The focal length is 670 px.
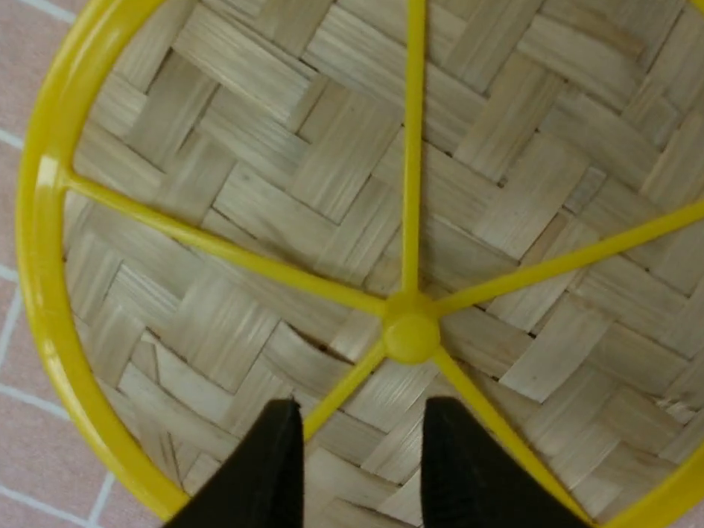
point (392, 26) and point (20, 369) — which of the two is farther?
point (20, 369)

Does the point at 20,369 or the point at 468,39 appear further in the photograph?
the point at 20,369

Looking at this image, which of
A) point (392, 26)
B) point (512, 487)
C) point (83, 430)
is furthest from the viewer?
point (83, 430)

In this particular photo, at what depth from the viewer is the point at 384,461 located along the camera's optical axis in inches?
7.40

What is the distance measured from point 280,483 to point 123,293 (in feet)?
0.39

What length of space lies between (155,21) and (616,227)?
0.415 feet

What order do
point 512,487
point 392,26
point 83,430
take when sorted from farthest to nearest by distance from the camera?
point 83,430 > point 392,26 > point 512,487

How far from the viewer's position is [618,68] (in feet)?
0.53

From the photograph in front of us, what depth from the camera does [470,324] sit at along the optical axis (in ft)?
0.56

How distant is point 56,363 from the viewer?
0.672 ft

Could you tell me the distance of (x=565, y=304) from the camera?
169 millimetres

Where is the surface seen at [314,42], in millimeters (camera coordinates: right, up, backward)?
(-9, 54, -167)

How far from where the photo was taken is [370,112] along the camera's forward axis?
165 mm

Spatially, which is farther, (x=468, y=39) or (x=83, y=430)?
(x=83, y=430)

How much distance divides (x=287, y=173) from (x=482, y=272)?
0.06 metres

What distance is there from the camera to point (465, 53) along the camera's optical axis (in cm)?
16.1

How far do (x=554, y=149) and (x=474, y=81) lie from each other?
2.5cm

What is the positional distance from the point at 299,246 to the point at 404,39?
5.6cm

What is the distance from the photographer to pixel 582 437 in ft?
0.59

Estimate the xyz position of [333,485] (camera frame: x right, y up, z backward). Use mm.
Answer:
(-5, -63, -192)

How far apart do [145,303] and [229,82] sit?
66 mm

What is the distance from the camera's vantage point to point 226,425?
193mm

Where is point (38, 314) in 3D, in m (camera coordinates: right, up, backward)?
(-0.094, -0.015, -0.202)
